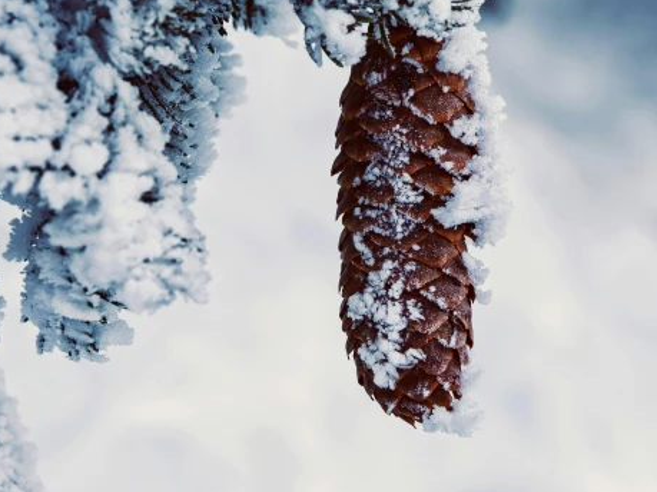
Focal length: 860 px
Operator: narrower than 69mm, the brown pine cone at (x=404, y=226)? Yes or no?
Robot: Yes.
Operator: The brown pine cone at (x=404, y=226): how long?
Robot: 122mm.
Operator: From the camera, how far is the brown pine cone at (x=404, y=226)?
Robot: 262mm.
